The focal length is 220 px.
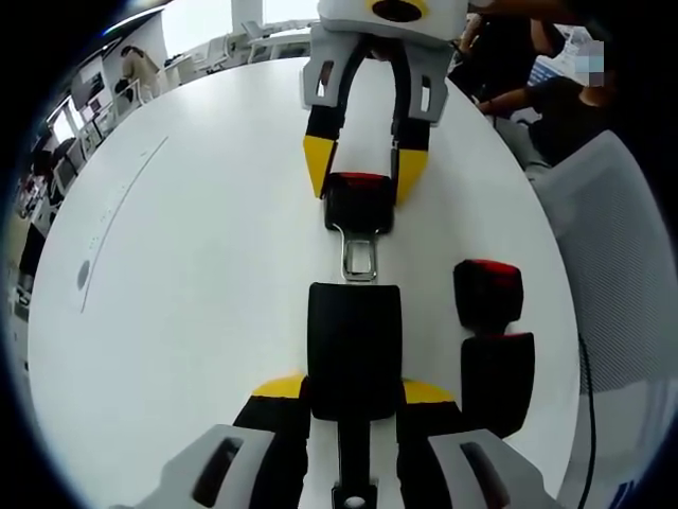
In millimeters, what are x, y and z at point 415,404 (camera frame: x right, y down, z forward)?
(27, 53, 76)

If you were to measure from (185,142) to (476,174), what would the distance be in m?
0.381

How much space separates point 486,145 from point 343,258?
28.9 cm

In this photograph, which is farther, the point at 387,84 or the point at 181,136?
the point at 387,84

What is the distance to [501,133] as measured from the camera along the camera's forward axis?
2.170ft

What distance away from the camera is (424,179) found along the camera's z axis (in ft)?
0.648

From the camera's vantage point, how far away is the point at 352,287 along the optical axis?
11.5cm

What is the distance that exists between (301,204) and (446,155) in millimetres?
179

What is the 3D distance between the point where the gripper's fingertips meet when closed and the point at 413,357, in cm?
4.4

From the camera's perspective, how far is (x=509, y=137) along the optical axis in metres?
0.641

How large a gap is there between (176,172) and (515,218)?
393mm

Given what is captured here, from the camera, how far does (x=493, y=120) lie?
0.655 m

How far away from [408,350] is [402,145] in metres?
0.139

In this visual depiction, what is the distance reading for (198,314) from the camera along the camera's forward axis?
0.134 m

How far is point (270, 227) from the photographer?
164 millimetres

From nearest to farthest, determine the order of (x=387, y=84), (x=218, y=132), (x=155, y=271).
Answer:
(x=155, y=271) < (x=218, y=132) < (x=387, y=84)

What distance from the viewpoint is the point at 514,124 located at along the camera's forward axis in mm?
617

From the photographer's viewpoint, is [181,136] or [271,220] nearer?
[271,220]

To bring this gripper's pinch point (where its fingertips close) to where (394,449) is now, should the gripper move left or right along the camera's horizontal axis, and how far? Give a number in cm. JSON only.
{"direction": "right", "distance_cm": 2.6}

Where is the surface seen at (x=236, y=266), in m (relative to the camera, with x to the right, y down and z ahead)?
(-0.082, -0.004, 0.150)

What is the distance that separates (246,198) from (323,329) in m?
0.137

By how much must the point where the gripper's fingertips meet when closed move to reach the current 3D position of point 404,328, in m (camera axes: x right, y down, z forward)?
(0.033, -0.021, 0.027)

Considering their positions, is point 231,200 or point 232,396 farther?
point 231,200

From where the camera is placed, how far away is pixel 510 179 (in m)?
0.222

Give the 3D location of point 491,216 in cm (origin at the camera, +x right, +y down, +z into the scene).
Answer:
(14.3, -5.5, 18.9)

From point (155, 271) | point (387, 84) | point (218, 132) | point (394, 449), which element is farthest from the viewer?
point (387, 84)

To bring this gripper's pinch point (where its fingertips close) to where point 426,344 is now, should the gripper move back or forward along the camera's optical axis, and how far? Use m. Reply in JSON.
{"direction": "forward", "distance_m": 0.024}
